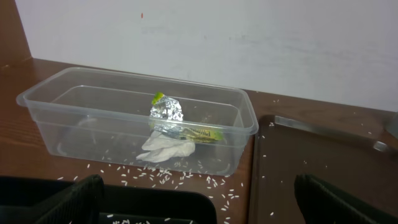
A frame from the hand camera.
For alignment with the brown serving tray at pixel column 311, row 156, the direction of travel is right.
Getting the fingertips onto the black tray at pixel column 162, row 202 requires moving 4 cm left, 12 cm down and 9 cm forward.
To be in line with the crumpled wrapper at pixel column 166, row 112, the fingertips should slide 6 cm left.
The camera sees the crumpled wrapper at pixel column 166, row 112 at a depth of 37 cm.
